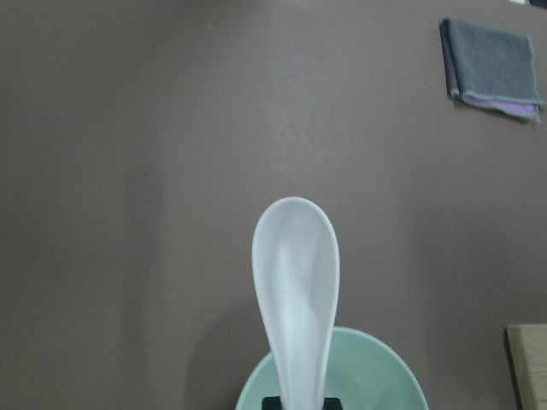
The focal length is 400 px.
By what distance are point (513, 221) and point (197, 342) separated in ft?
1.110

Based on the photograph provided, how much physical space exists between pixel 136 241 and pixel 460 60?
0.406m

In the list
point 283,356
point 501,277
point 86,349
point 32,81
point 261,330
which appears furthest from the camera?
point 501,277

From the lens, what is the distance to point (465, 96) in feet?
1.468

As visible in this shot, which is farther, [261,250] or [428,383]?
[428,383]

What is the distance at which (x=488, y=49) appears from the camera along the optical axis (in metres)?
0.482

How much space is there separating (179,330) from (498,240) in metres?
0.320

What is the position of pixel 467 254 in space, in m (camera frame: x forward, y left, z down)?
(0.385, -0.188, 0.045)

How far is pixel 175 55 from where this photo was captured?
0.375 m

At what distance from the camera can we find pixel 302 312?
17.0cm

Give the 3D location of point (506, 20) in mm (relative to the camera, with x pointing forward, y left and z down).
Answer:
(528, -310, -249)

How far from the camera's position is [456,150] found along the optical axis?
42.5cm

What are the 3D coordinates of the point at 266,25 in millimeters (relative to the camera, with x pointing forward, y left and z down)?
(416, 8, -191)

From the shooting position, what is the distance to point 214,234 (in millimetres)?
326

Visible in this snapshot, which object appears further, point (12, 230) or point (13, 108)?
point (13, 108)

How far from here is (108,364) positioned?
275 millimetres

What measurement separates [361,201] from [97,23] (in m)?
0.294

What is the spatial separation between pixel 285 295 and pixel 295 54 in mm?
310

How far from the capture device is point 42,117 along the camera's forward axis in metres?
0.322

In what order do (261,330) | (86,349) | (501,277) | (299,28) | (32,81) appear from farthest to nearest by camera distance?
(299,28) → (501,277) → (32,81) → (261,330) → (86,349)

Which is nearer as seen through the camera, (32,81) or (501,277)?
(32,81)

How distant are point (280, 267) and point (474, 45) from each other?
1.436 feet

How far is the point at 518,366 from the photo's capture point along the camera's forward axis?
350 millimetres
